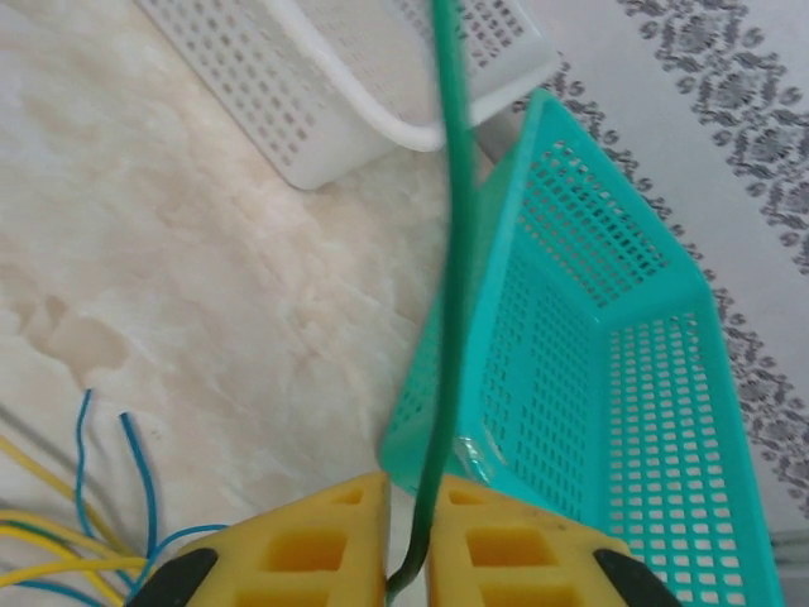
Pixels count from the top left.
[INFO] jaw tip to the white basket at column 326, row 81 distance: 0.205 m
[INFO] jaw tips to the teal basket at column 599, row 417 forward along the gripper's axis: 0.281 m
[INFO] the teal basket at column 599, row 417 offset left or right of the gripper: Right by 0.172 m
